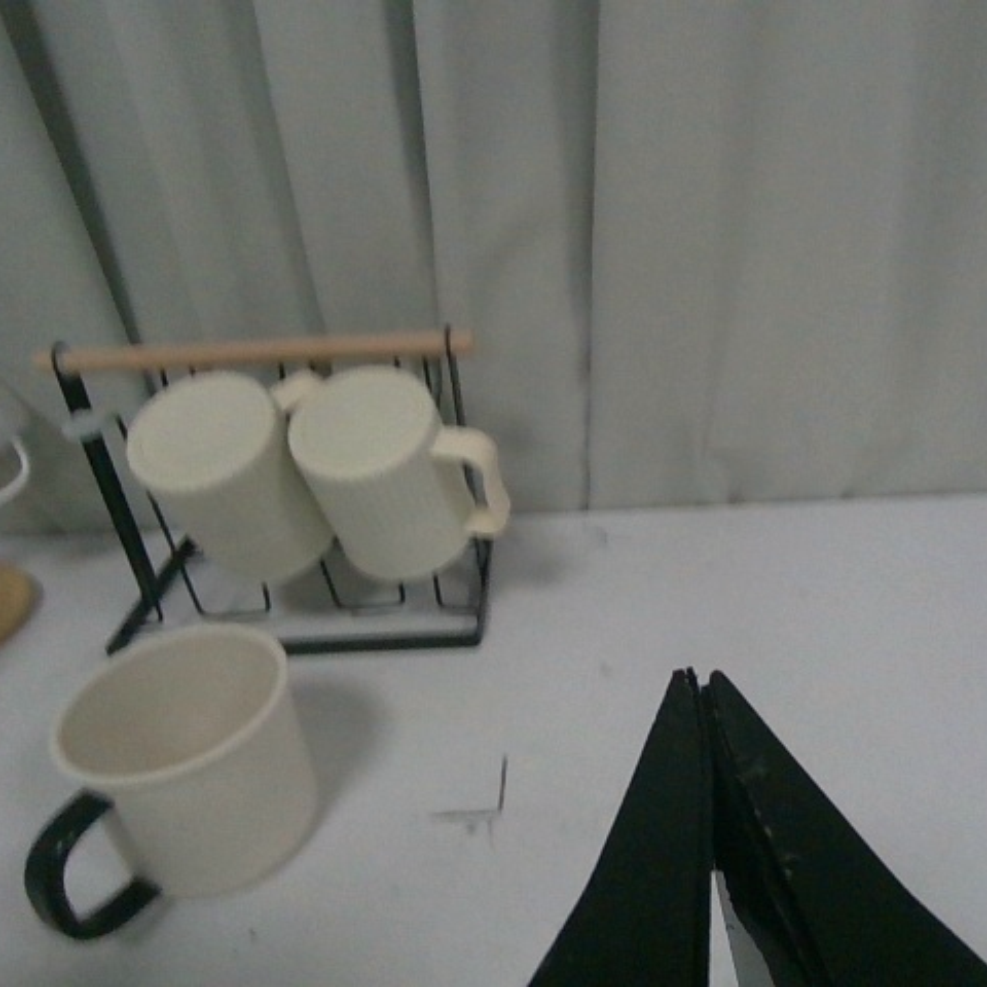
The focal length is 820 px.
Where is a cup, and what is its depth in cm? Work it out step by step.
Location: (179, 739)
Edge pixels: (116, 661), (198, 896)
Size in pixels = sqrt((198 - 116)^2 + (896 - 661)^2) = 249 px
Physical size ≈ 10.8 cm
Distance from the camera = focal length * physical size / size in pixels = 820 * 10.8 / 249 = 35.6 cm
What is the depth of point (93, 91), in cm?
45.5
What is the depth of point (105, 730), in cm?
35.2
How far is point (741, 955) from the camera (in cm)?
8.1
